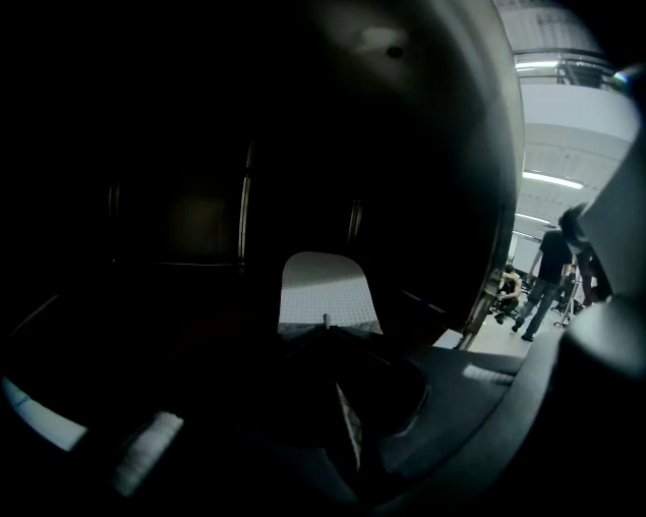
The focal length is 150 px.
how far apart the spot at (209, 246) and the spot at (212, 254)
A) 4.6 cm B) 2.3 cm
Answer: B)
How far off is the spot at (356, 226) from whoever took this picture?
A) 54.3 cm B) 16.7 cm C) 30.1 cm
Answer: A)
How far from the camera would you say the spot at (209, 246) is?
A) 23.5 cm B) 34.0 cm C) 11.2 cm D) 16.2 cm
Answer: B)
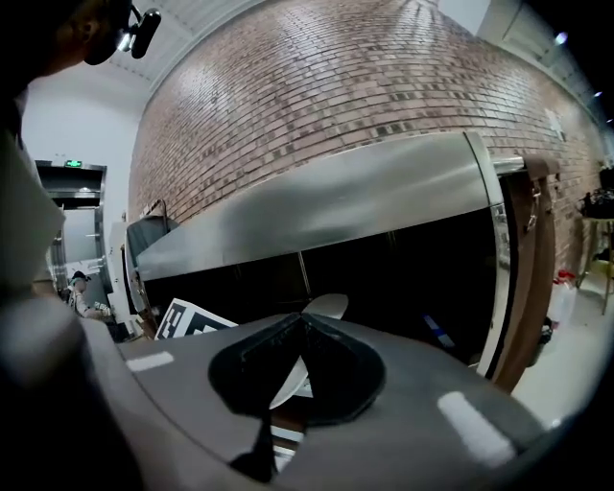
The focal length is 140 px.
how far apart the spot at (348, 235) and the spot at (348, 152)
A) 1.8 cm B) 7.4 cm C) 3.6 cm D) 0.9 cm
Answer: B)
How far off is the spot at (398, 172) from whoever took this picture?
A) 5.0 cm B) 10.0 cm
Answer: B)
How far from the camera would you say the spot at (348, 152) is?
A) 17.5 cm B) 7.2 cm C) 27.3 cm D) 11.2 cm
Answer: D)
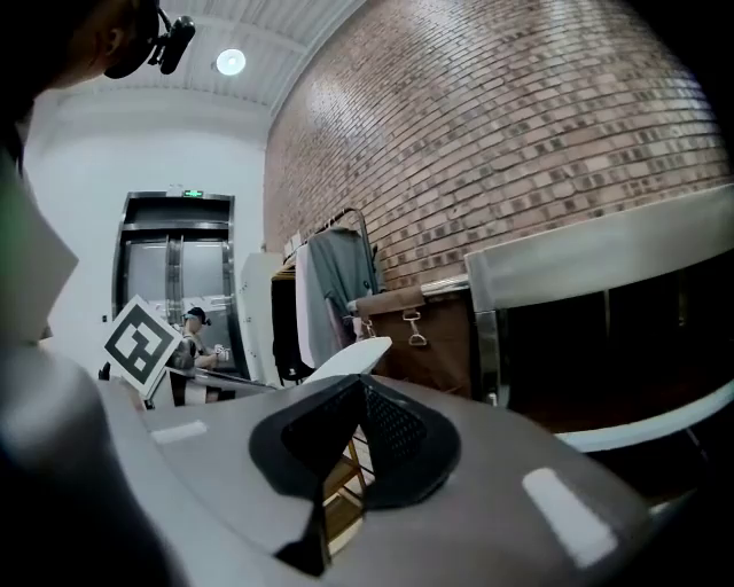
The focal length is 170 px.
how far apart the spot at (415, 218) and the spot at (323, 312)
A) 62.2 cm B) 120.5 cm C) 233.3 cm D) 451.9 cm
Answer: A)
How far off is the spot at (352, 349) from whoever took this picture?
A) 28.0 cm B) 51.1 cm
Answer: A)
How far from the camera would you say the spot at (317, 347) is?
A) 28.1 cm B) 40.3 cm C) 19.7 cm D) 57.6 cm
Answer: D)
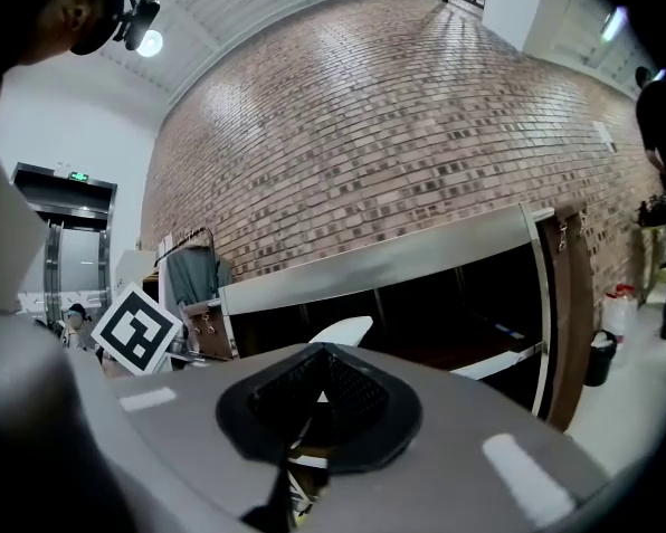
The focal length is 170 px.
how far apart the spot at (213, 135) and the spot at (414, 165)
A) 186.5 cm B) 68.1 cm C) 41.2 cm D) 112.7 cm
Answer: A)
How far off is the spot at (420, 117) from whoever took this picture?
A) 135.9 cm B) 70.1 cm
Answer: B)
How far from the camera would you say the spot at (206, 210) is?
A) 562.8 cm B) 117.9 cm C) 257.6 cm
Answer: B)
